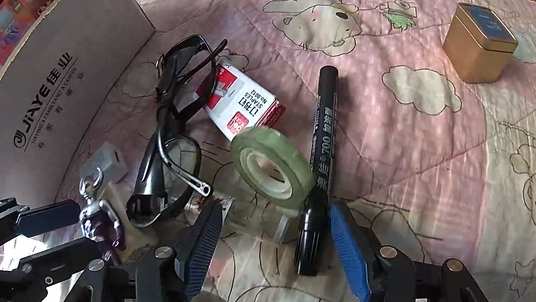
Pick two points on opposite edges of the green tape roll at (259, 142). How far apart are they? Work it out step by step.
True size ≈ 4.4 cm
Opposite edges: (238, 134), (306, 196)
Apparent size = √((306 − 238)² + (196 − 134)²) = 92 px
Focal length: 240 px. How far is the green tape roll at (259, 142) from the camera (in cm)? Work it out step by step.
Depth = focal length × true size / apparent size = 240 × 4.4 / 92 = 11.5 cm
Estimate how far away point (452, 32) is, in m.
0.143
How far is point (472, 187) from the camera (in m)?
0.113
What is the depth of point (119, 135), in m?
0.188
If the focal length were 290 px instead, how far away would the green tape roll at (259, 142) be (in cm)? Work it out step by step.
Depth = focal length × true size / apparent size = 290 × 4.4 / 92 = 13.9 cm
